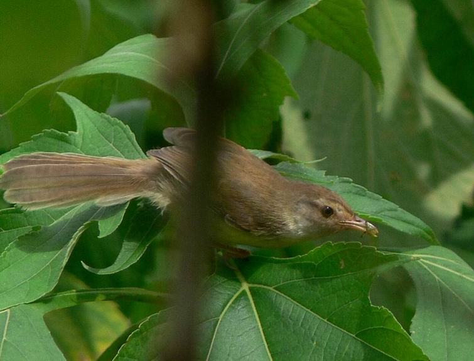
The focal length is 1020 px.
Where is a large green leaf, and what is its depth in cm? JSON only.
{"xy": [363, 200], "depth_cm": 35.5}
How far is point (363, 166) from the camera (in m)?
0.49
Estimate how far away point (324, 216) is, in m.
0.37
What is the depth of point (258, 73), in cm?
37.2
